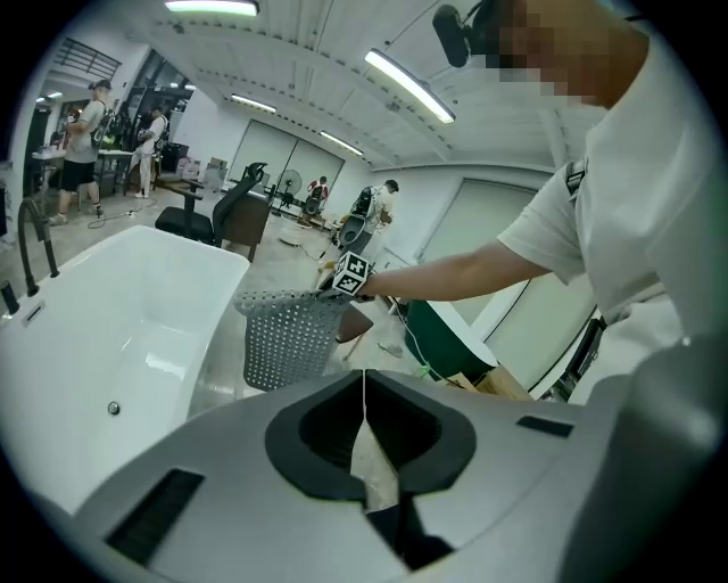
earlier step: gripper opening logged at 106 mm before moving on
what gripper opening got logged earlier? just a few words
106 mm
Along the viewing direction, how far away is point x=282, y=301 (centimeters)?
47 centimetres
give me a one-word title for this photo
workshop
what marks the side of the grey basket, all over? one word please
holes
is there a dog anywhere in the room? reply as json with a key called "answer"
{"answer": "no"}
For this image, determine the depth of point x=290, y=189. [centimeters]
467 centimetres
